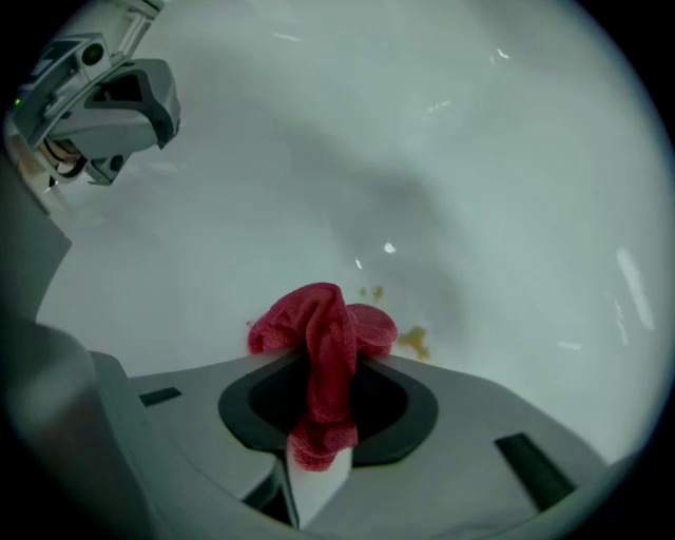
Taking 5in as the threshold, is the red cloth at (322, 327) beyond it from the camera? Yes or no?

no

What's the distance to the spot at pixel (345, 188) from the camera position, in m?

about 0.170m

